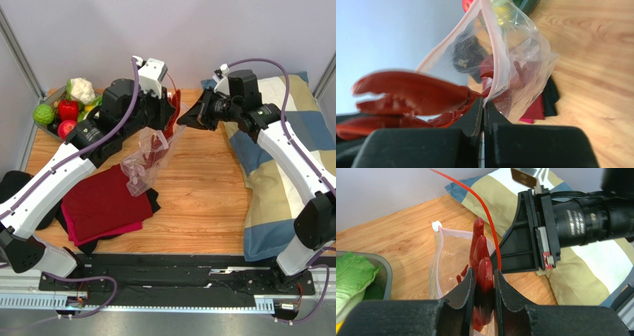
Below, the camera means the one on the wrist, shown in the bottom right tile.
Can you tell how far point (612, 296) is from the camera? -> 17.4 inches.
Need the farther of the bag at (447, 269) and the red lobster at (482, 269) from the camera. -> The bag.
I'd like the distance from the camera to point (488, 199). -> 20.1 inches.
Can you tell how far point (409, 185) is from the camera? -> 20.2 inches.
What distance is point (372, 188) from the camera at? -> 17.9 inches.
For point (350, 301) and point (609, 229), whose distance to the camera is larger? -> Point (350, 301).
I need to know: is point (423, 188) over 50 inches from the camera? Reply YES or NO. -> NO.
